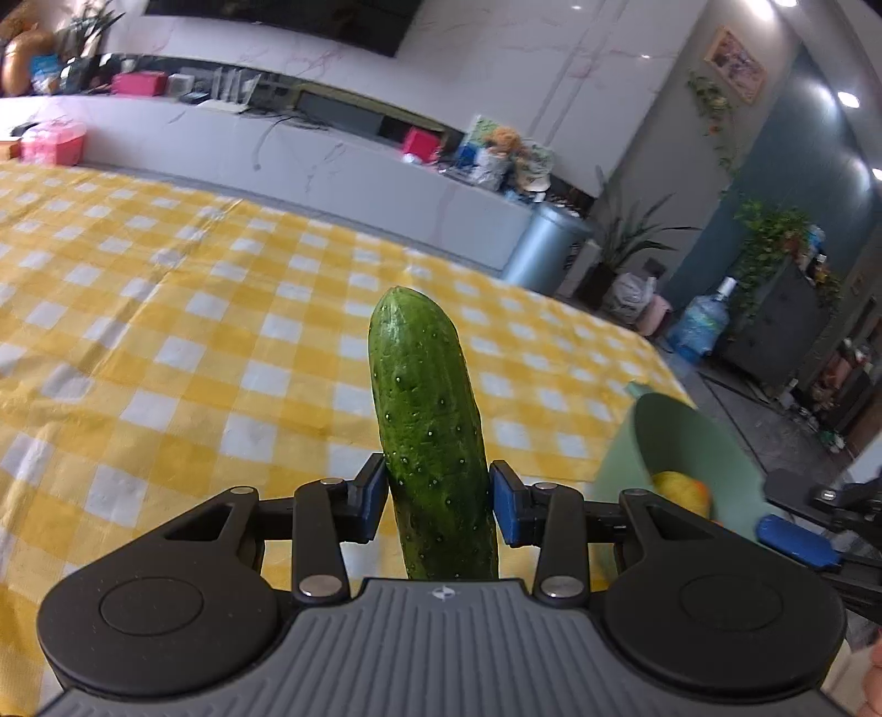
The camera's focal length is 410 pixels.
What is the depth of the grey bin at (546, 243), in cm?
162.6
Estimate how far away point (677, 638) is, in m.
0.043
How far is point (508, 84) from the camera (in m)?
1.485
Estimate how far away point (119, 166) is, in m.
1.168
